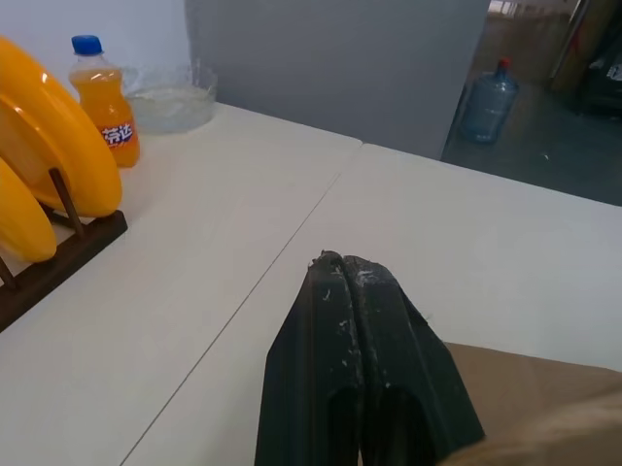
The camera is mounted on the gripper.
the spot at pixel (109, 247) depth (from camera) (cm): 37.9
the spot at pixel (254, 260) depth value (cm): 38.2
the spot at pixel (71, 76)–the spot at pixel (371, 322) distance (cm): 47.0
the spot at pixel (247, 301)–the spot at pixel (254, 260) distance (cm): 5.2
